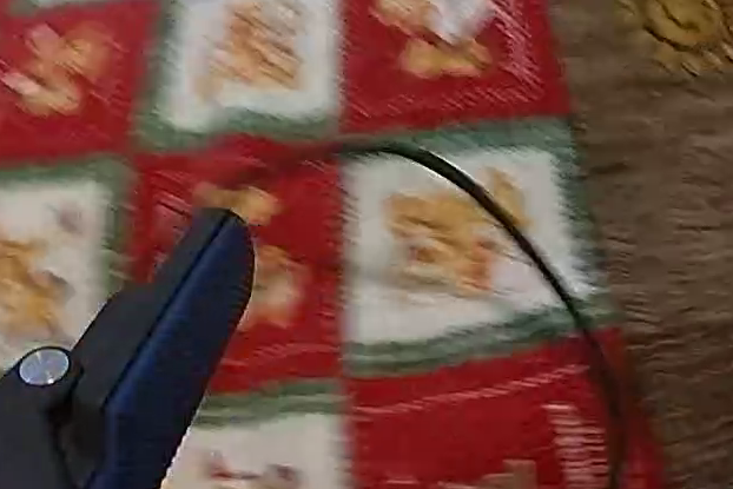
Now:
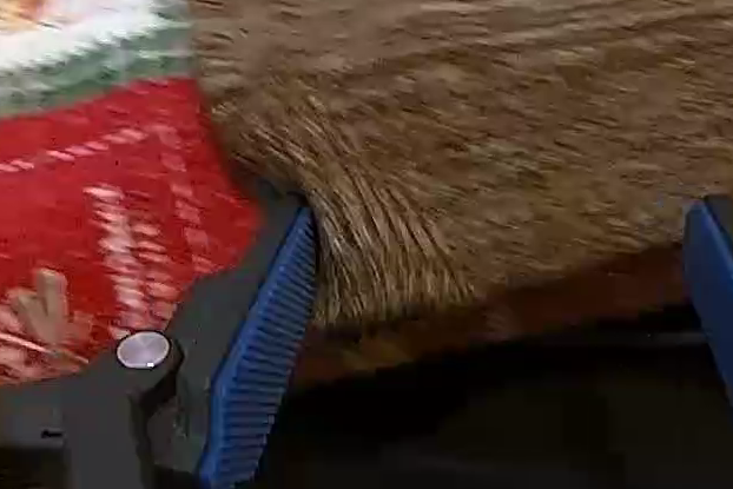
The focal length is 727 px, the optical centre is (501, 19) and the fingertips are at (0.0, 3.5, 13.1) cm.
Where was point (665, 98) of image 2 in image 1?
out of view
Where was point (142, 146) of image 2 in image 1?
[583, 376]
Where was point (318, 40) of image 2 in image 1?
[706, 298]
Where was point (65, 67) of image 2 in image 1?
[521, 323]
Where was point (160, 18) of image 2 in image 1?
[587, 285]
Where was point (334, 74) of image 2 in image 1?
[720, 323]
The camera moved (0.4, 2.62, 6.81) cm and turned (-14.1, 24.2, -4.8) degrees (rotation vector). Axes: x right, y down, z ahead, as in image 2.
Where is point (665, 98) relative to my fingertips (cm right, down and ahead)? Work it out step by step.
In image 1: out of view, so can't triangulate
Depth by eye: about 15.3 cm
Right of the camera = (x - centre x) * depth / focal length = (665 - 501) * 15.3 / 727 = 3.5 cm
Down from the camera = (y - centre y) * depth / focal length = (98 - 19) * 15.3 / 727 = 1.7 cm
From the fingertips = (right, down, depth) - fingertips = (3.5, 1.7, 15.3) - (0.0, 3.5, 13.1) = (3.5, -1.8, 2.2) cm
Is that point where the fingertips would close? no
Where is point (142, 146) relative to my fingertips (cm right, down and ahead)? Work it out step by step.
In image 1: (583, 376)
Lens distortion: too large to triangulate
Depth by eye: about 13.0 cm
Right of the camera: about -7.1 cm
Down from the camera: about 2.5 cm
From the fingertips = (right, down, depth) - fingertips = (-7.1, 2.5, 13.0) - (0.0, 3.5, 13.1) = (-7.1, -1.0, -0.1) cm
Is that point where the fingertips would close? no
